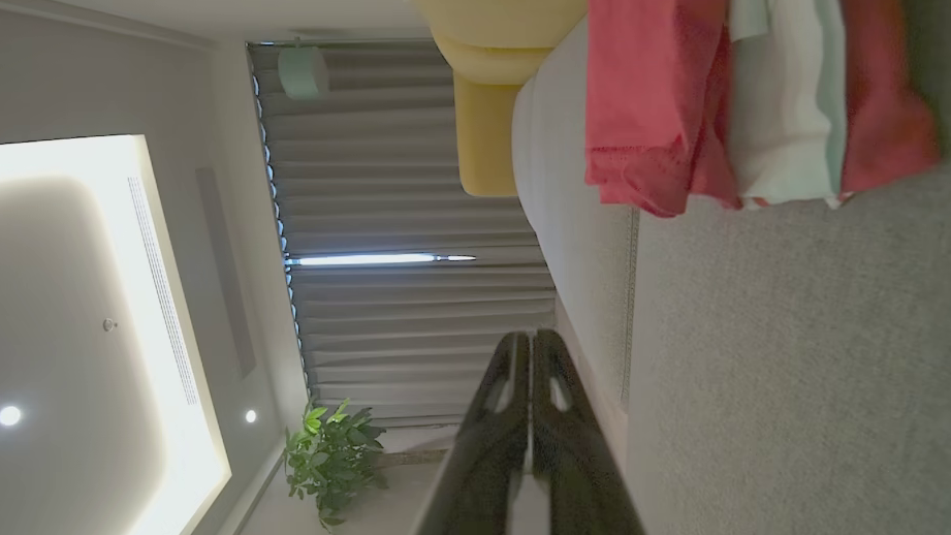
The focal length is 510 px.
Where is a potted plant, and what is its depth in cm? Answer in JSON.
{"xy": [335, 447], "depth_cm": 337.3}
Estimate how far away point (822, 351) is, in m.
0.17
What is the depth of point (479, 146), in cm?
274.5
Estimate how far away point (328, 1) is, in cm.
218.8
